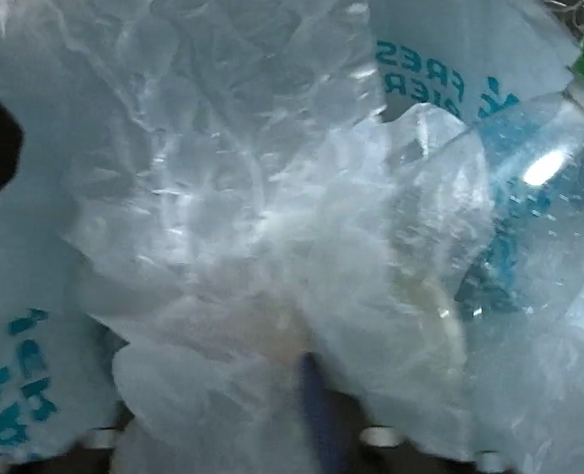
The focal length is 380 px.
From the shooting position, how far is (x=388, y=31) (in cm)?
13.1

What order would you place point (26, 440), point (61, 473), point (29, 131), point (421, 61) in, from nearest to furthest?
point (61, 473), point (26, 440), point (29, 131), point (421, 61)

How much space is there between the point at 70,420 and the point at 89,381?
21mm

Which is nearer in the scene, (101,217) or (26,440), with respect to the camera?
(26,440)

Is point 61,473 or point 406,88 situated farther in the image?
point 406,88

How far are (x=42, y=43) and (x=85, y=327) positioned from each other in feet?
0.380

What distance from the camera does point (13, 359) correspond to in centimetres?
10.4

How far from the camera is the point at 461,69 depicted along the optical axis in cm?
12.8

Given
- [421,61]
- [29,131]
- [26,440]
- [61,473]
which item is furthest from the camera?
[421,61]

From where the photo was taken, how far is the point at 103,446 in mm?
70

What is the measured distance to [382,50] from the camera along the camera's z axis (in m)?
0.140

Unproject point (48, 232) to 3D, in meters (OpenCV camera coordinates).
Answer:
(-0.097, -0.004, 0.128)

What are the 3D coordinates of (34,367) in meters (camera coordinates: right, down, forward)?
(-0.096, 0.048, 0.111)

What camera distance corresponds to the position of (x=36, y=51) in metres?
0.098

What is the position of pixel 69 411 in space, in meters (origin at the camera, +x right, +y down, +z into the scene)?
(-0.084, 0.066, 0.114)

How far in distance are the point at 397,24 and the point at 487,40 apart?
0.117 feet

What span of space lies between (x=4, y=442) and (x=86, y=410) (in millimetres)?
41

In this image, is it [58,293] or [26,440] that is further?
[58,293]

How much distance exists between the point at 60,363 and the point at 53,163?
0.266 ft

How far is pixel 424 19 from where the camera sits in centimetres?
11.8

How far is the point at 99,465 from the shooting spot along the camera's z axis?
0.063m

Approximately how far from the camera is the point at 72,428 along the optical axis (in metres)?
0.109
